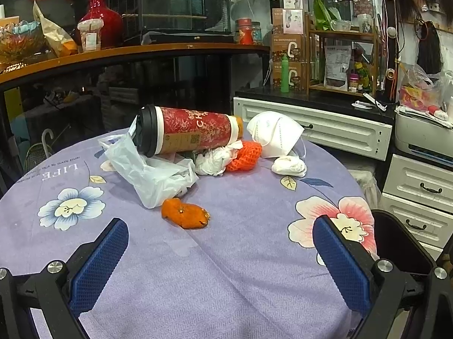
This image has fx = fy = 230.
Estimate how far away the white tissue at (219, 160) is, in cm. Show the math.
Actual size ≈ 4.5 cm
Opposite edges: (215, 148), (223, 171)
Apparent size = sqrt((223 - 215)^2 + (171 - 148)^2) = 24 px
Distance from the camera = focal length * actual size / apparent size = 230 * 4.5 / 24 = 43.1 cm
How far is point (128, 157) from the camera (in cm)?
33.8
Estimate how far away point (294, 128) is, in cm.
44.5
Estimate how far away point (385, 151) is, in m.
0.73
